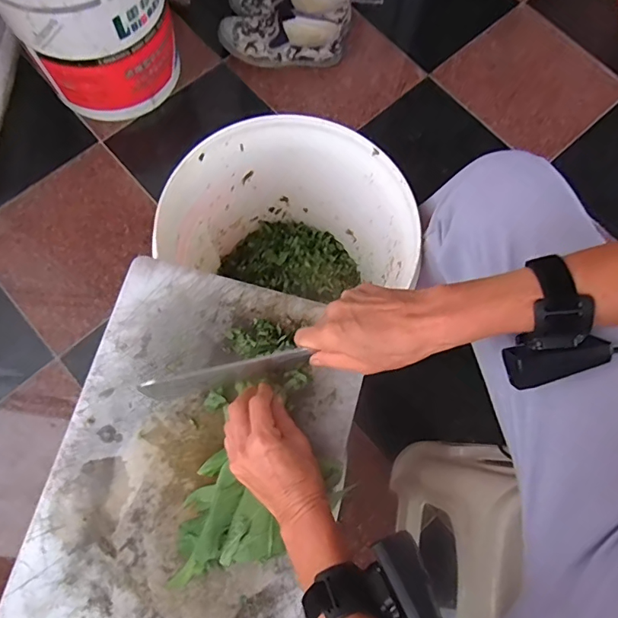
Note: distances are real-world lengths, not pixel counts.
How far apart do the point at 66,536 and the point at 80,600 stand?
59 millimetres

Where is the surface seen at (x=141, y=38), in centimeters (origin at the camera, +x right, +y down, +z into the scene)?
(-28.3, -45.7, 79.3)

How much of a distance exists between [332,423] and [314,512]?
112 mm

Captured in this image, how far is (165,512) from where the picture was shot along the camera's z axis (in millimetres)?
448

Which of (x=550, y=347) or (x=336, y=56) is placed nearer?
(x=550, y=347)

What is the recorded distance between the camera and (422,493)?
66.6cm

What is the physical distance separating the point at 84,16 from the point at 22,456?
71.4cm

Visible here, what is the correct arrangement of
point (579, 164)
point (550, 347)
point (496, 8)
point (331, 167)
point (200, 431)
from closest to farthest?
point (550, 347) → point (200, 431) → point (331, 167) → point (579, 164) → point (496, 8)

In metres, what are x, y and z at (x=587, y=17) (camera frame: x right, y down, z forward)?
(0.629, -0.656, 1.082)

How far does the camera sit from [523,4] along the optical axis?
1054 mm

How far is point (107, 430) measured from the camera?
0.466 meters

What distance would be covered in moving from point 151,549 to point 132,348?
0.654ft

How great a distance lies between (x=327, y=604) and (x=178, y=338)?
292 mm

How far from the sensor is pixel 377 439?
2.579 ft

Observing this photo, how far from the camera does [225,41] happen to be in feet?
3.180

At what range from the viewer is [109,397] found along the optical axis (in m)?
0.474

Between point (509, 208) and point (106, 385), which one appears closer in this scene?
point (509, 208)

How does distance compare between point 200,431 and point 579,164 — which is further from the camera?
point 579,164

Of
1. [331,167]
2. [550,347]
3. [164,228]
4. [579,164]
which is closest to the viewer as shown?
[550,347]

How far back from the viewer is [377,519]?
747 mm

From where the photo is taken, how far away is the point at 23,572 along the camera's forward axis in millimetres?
432

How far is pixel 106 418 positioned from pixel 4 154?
803 mm

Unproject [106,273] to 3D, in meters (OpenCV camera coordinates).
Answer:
(-0.372, -0.064, 0.844)
